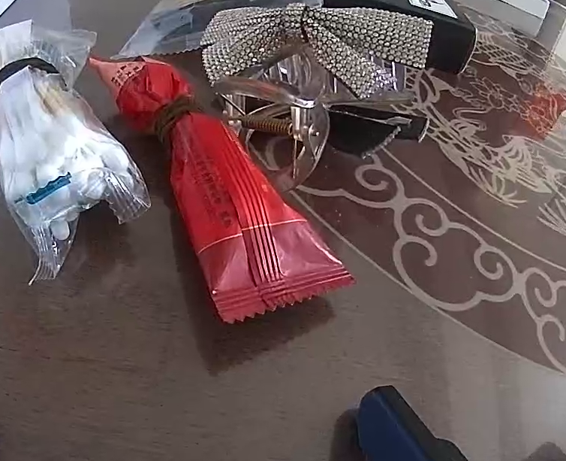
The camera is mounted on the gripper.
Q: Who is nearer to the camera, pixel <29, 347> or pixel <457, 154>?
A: pixel <29, 347>
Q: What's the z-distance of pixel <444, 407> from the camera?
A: 12.6 centimetres
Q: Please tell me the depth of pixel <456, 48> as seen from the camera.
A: 24.2 centimetres
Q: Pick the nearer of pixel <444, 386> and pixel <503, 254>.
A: pixel <444, 386>
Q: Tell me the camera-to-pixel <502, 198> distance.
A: 19.2 centimetres
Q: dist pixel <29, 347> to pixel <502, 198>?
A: 19.3 centimetres
